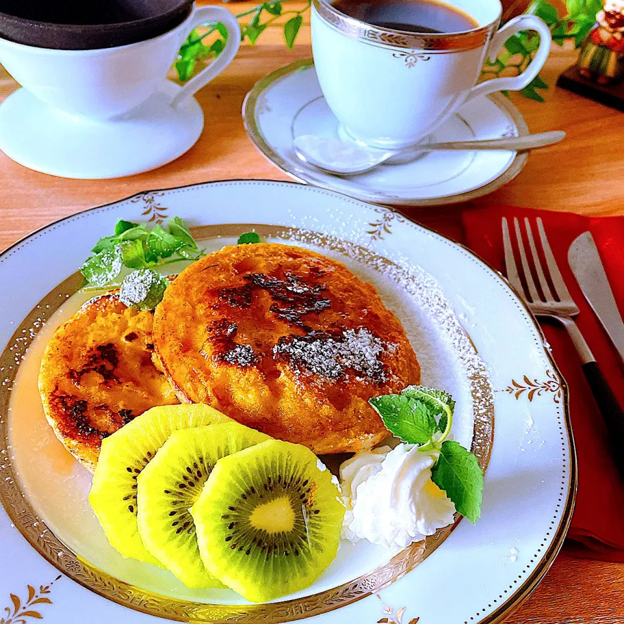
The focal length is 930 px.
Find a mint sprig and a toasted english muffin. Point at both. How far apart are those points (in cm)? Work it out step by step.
Mint sprig: pixel (422, 432), depth ≈ 30.2 cm
Toasted english muffin: pixel (284, 344), depth ≈ 33.2 cm
Difference in the image plane ≈ 5.3 cm
Depth difference = 33.2 − 30.2 = 3.0 cm
Distance = √(difference in the image plane² + depth difference²) = √(5.3² + 3.0²) = 6.1 cm
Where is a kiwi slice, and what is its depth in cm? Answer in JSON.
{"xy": [268, 520], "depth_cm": 29.2}
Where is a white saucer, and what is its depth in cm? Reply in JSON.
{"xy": [387, 182], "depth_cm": 42.9}
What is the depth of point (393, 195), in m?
0.415
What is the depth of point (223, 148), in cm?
45.8
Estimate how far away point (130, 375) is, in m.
0.337
